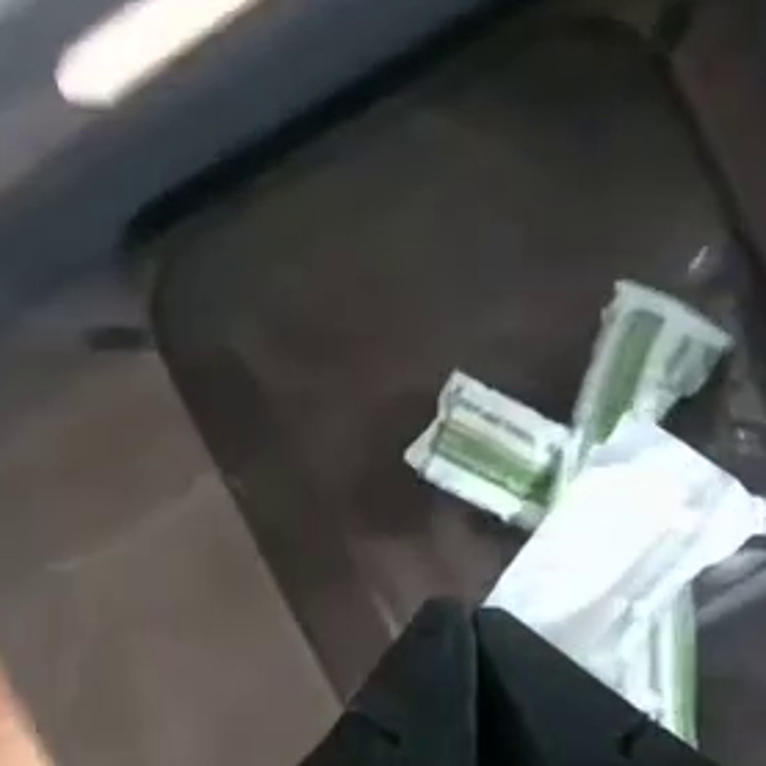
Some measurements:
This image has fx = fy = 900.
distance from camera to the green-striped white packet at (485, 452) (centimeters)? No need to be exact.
18
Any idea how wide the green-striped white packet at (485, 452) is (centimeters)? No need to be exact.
3
